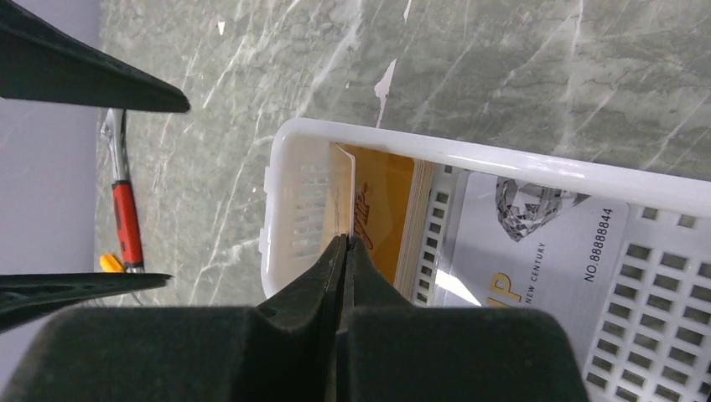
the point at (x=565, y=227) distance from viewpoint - 12.3 cm
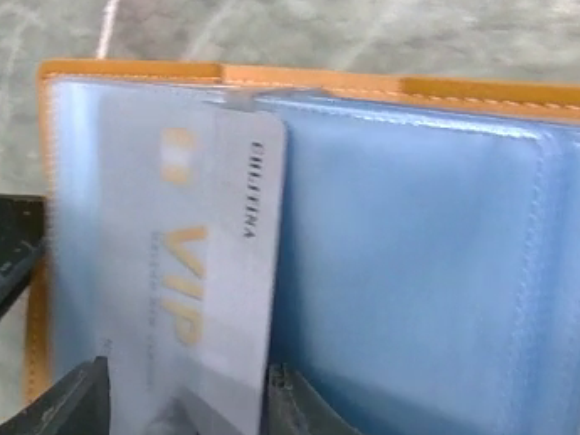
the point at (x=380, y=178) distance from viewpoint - 12.4 cm
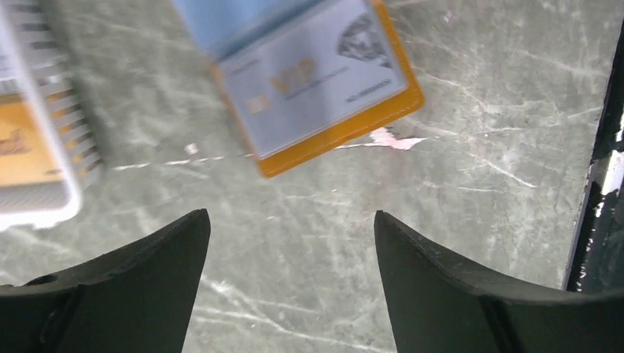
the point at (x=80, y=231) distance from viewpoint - 26.6 cm
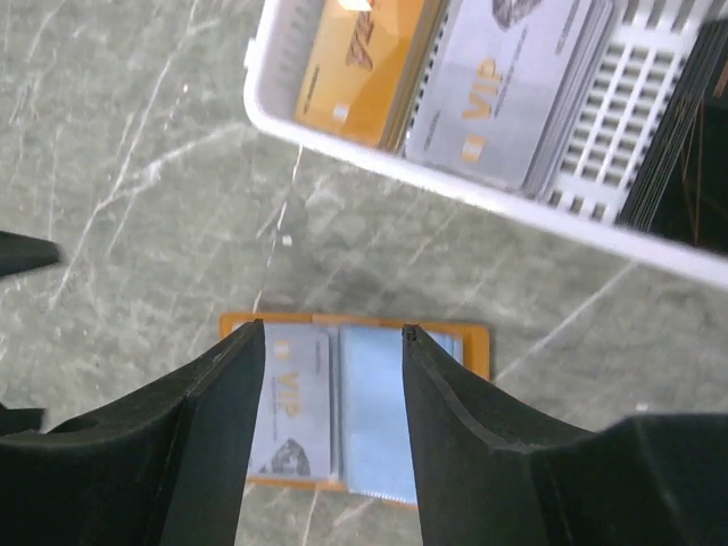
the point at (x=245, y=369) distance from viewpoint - 12.0 cm
